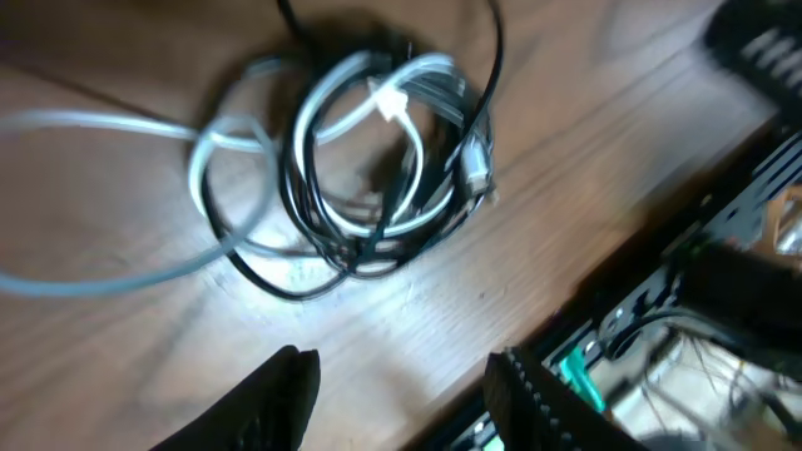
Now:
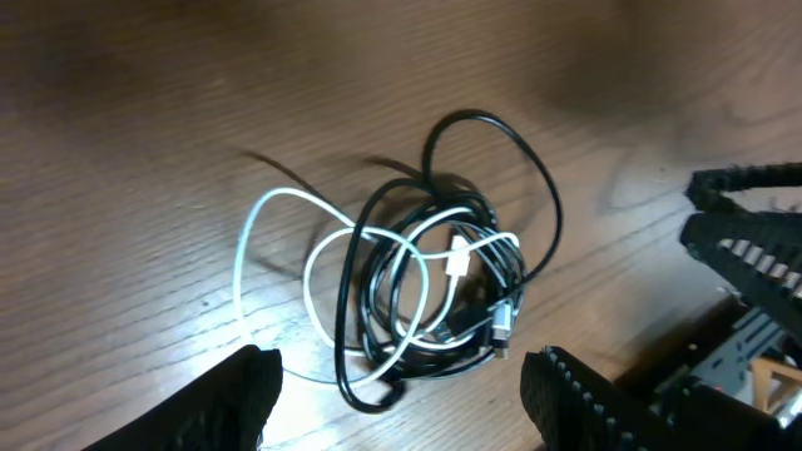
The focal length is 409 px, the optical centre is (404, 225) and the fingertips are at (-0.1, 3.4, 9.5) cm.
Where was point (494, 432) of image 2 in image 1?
[490, 322]
